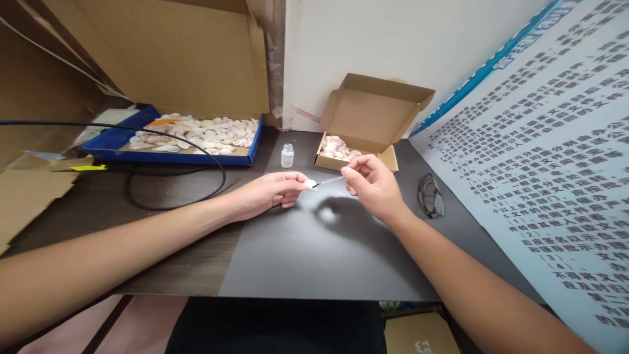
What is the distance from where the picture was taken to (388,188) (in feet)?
0.651

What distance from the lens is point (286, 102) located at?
360mm

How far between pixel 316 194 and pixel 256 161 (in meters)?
0.157

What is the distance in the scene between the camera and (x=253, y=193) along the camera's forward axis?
188 millimetres

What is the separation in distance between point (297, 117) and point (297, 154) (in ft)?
0.437

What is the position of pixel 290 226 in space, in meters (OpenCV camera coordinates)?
(-0.031, 0.105, 0.239)

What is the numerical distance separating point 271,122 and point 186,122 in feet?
0.653

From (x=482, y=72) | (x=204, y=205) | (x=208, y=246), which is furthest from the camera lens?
(x=482, y=72)

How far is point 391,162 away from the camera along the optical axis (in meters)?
0.337

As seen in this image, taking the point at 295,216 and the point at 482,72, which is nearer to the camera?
the point at 295,216

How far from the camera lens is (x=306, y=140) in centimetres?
41.6

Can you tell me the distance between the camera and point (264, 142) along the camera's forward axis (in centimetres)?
37.9

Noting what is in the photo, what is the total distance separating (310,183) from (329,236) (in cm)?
11.0

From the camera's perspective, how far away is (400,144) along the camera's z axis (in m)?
0.505

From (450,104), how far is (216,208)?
56.6 centimetres

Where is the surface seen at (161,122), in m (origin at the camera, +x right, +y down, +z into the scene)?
(-0.342, -0.161, 0.355)

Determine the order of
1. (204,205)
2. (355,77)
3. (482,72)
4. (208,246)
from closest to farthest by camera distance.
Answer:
(204,205) → (208,246) → (355,77) → (482,72)

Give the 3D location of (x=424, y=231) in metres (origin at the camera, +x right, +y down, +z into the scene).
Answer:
(0.142, 0.093, 0.193)

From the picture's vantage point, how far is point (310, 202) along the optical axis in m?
0.275

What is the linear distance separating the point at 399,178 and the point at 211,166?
0.455m

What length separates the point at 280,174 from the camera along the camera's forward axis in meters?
0.233

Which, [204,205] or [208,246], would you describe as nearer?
[204,205]

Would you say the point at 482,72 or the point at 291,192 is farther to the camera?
the point at 482,72
